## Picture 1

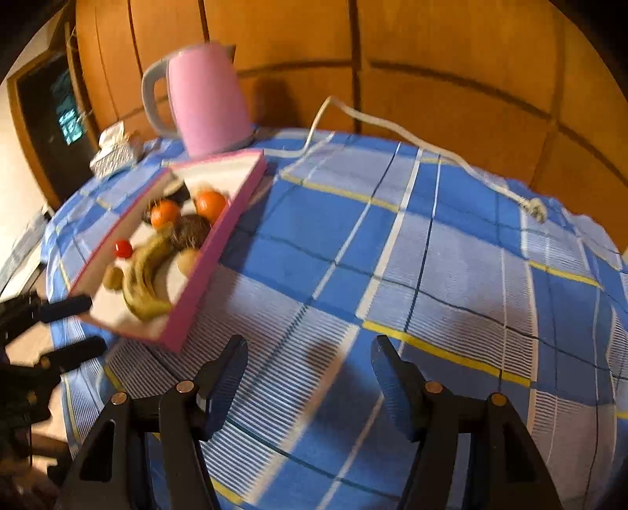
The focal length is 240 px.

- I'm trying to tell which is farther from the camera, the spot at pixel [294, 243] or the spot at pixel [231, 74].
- The spot at pixel [231, 74].
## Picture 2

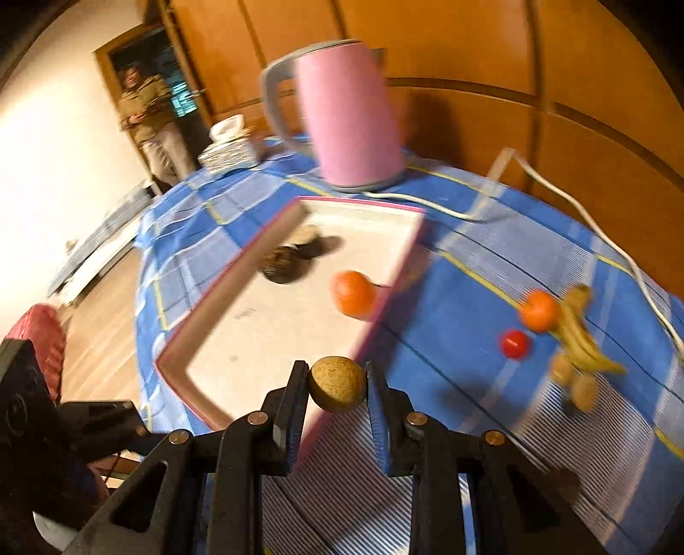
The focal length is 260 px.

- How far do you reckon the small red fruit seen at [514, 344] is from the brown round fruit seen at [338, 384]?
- About 16.6 cm.
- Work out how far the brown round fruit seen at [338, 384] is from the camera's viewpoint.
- About 10.3 cm.
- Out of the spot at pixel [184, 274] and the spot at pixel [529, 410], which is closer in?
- The spot at pixel [529, 410].
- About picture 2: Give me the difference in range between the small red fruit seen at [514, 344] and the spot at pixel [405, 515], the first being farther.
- About 4.5 cm.
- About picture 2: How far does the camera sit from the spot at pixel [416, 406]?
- About 18.7 cm.
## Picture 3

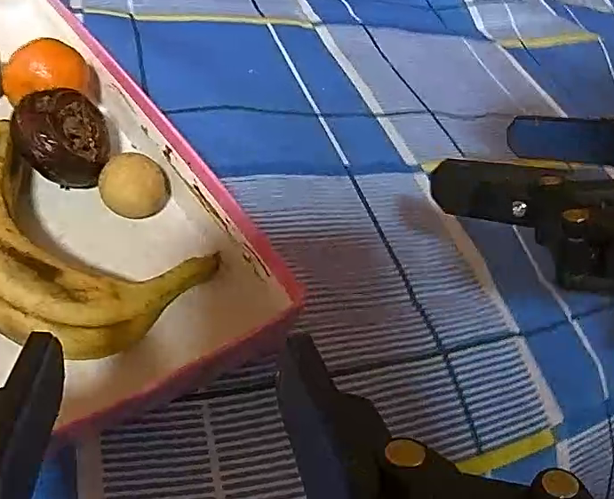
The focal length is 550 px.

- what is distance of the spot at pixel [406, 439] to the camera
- About 8.7 cm.
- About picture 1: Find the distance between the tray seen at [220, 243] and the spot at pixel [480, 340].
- About 24.9 cm.
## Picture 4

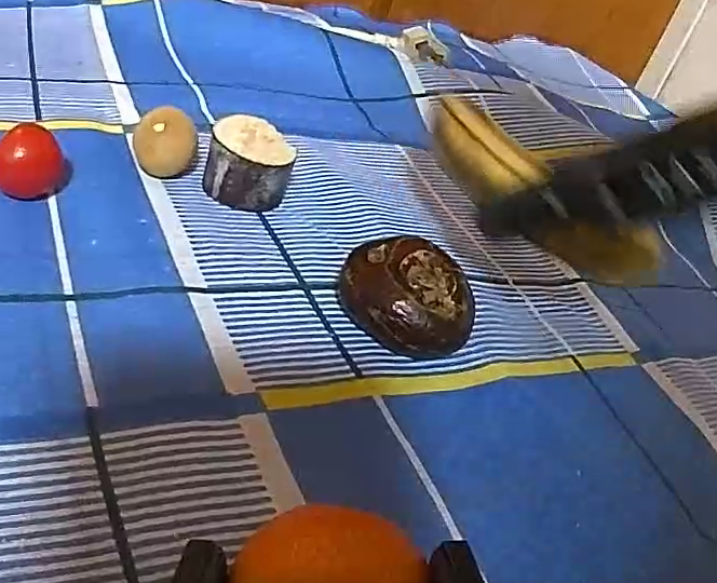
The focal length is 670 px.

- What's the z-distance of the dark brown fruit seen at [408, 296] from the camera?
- About 20.2 cm.
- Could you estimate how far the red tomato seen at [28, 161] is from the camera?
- About 20.0 cm.
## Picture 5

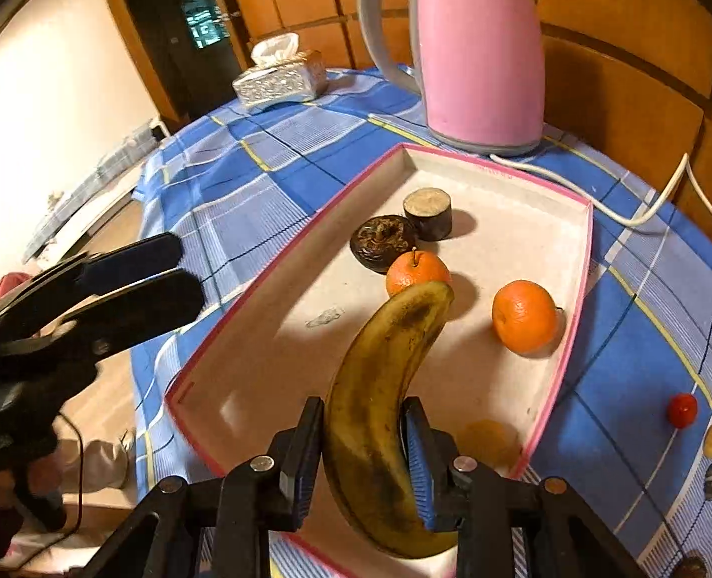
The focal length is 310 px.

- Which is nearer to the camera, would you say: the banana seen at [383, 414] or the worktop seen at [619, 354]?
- The banana.
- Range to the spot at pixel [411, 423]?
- About 9.5 cm.
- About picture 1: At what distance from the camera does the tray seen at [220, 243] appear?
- About 22.0 cm.
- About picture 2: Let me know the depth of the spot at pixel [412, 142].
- About 44.3 cm.
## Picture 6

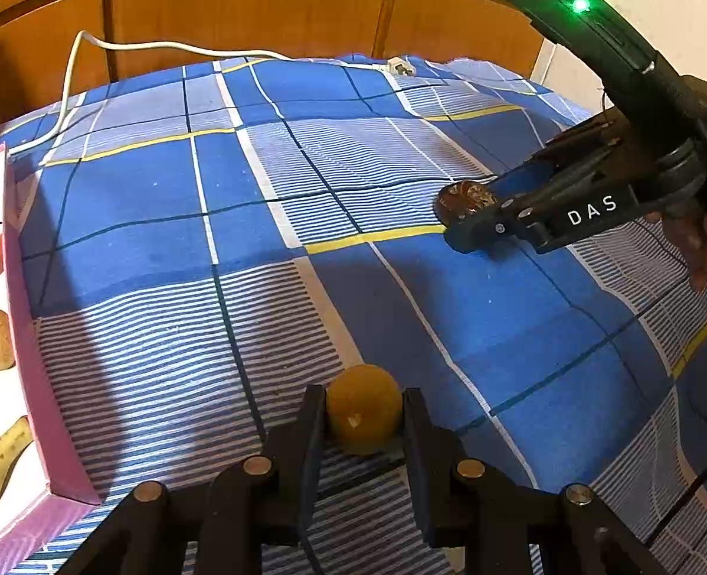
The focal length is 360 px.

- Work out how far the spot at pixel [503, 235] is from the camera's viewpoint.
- About 16.9 cm.
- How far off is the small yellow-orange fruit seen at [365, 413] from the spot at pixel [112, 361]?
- About 10.2 cm.
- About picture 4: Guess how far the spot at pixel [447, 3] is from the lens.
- About 57.5 cm.
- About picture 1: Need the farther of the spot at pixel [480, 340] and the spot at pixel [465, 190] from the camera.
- The spot at pixel [465, 190].
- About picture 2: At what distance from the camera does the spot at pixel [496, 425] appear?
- About 16.0 cm.
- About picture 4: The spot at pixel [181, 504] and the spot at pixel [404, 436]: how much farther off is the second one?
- About 4.1 cm.
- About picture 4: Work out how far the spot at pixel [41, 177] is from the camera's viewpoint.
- About 20.5 cm.
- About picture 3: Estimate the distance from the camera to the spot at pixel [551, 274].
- About 26.0 cm.
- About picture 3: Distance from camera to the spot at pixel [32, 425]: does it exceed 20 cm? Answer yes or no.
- No.
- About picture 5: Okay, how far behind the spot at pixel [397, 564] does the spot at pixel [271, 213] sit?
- About 19.5 cm.
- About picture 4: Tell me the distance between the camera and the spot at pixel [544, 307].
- About 26.5 cm.
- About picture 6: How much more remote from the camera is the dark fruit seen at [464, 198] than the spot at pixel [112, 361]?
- About 7.9 cm.
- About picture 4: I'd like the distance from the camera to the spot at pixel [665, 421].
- About 23.1 cm.
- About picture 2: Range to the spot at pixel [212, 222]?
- About 47.1 cm.
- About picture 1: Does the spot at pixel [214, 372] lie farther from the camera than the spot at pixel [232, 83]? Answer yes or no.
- No.
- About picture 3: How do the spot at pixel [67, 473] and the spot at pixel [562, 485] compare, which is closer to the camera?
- The spot at pixel [562, 485].
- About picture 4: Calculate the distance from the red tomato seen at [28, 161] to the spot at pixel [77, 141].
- About 4.9 cm.
